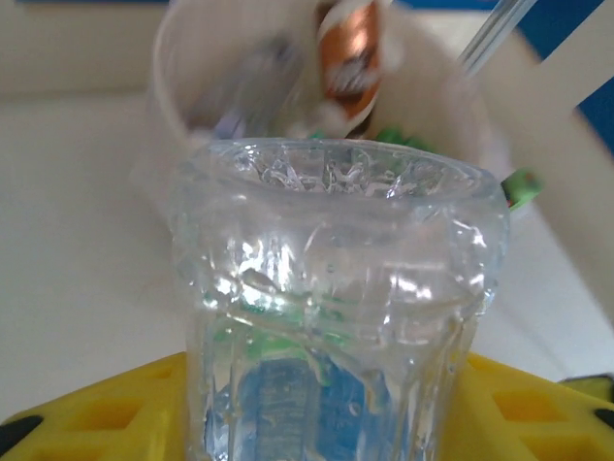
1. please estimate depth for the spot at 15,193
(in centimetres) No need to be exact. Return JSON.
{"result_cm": 48}
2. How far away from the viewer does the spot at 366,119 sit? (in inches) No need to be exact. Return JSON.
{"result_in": 15}
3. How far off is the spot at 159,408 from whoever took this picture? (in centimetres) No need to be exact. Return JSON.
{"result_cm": 7}
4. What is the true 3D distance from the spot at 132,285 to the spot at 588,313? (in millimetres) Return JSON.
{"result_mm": 731}
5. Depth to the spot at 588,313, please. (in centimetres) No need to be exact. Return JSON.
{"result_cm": 65}
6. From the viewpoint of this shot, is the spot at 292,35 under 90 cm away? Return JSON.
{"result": true}
